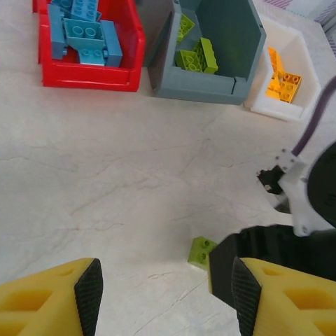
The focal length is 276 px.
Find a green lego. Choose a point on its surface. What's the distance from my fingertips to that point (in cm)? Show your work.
Where the fingertips would meet: at (167, 272), depth ≈ 9.3 cm
Green lego: at (202, 250), depth ≈ 32.9 cm
Ahead = object depth - fingertip depth = 32.9 - 9.3 = 23.6 cm
Right of the fingertips ≈ 4.4 cm
Down from the fingertips ≈ 6.3 cm
Distance = √(ahead² + right² + down²) = √(23.6² + 4.4² + 6.3²) = 24.8 cm
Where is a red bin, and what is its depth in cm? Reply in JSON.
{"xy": [85, 78], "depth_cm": 33.4}
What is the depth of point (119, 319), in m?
0.280
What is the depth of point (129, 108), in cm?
38.8
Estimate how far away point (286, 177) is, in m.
0.241
